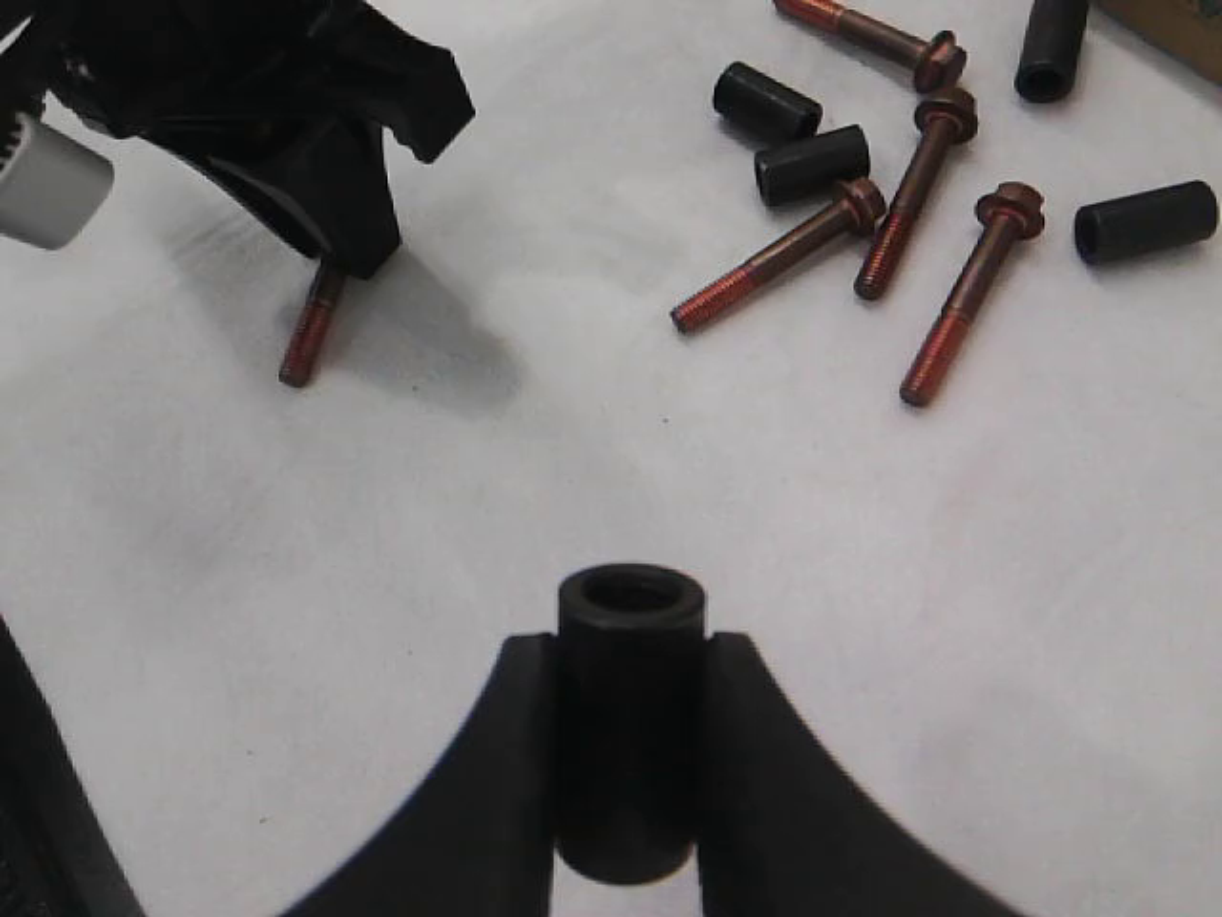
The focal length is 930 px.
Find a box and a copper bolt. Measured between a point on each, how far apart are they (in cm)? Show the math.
Box: pixel (1186, 27), depth ≈ 28.8 cm
Copper bolt: pixel (948, 123), depth ≈ 29.6 cm
Offset across the image ≈ 7.6 cm
Depth offset = 29.6 − 28.8 = 0.8 cm
Total distance = √(offset across the image² + depth offset²) = √(7.6² + 0.8²) = 7.6 cm
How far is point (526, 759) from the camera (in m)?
0.09
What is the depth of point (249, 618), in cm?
27.7
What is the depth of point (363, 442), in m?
0.29
